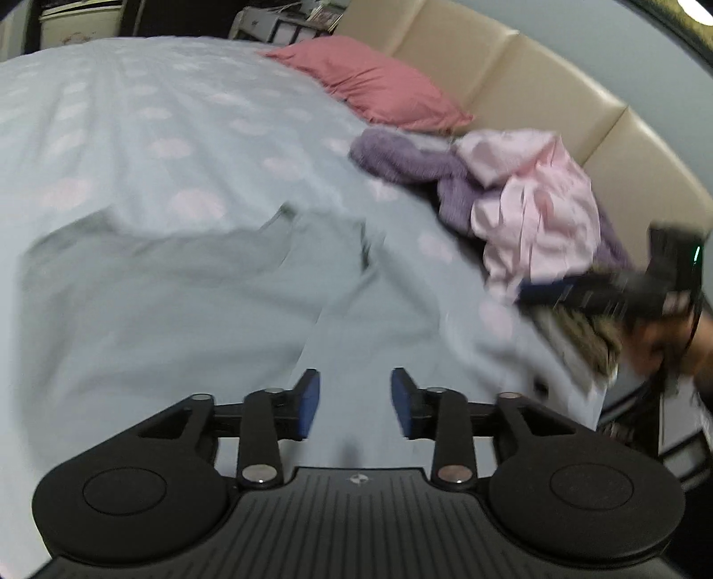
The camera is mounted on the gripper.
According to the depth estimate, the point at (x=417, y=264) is 47.4 cm from the camera.
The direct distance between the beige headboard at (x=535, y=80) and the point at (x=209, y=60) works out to 107.1 cm.
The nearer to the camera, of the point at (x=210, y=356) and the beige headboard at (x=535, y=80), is the point at (x=210, y=356).
